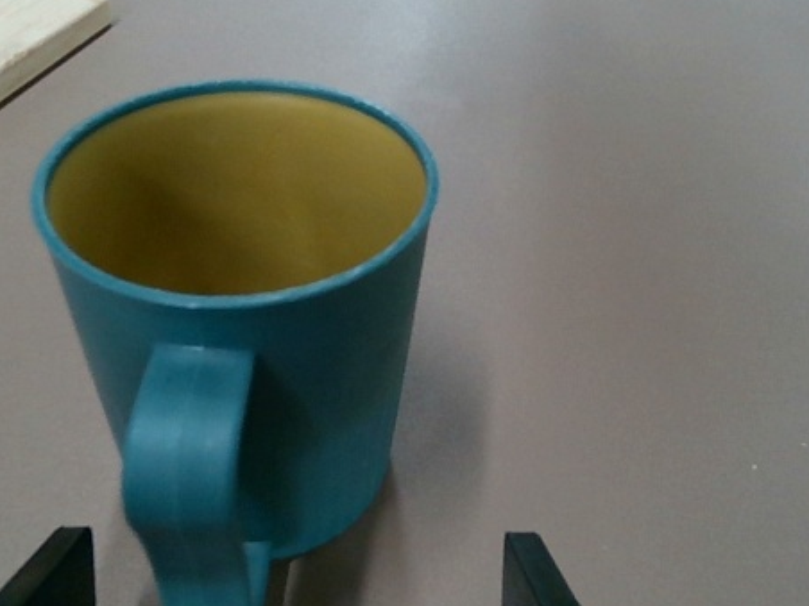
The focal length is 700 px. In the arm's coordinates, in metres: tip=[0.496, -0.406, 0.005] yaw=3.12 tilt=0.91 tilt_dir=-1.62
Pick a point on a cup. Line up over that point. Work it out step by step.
Cup: pixel (237, 313)
Spot straight below the gripper: (302, 542)
Offset right in the image ~ -0.009 m
Offset up in the image ~ 0.000 m
Image right, in the arm's axes = (cos(yaw), sin(yaw)) = (cos(3.12), sin(3.12)) = (-1.000, 0.022)
Image up, in the arm's axes = (-sin(yaw), cos(yaw)) = (-0.022, -1.000)
Move = offset right * image right + offset up * image up = -0.009 * (-1.000, 0.022) + 0.000 * (-0.022, -1.000) = (0.009, 0.000) m
Target = tip + move = (0.496, -0.406) + (0.009, 0.000) = (0.505, -0.406) m
Distance to move = sqrt(0.009**2 + 0.000**2) = 0.009 m
Lined up before the move (within 0.02 m)? 0.009 < 0.02, so yes
